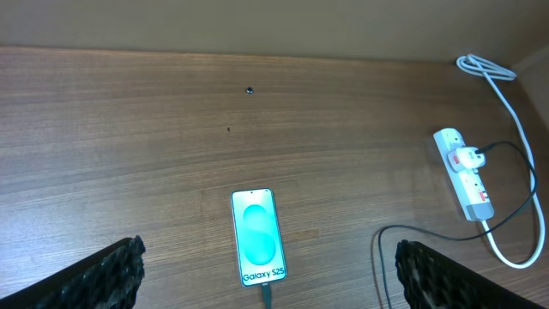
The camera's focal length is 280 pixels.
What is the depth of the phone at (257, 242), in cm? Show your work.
Actual span ≈ 14.1 cm
Opposite edges: (249, 191), (264, 281)
Apparent span = √((264 − 249)² + (281 − 191)²) = 91 px
Depth = focal length × actual span ÷ apparent span = 280 × 14.1 ÷ 91 = 43.4 cm
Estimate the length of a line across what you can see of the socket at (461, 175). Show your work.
Actual span ≈ 6.5 cm
Opposite edges: (450, 180), (477, 169)
Apparent span = √((477 − 450)² + (180 − 169)²) = 29 px
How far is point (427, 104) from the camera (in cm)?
67.4
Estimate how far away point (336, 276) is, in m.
0.454
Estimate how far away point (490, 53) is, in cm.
76.3
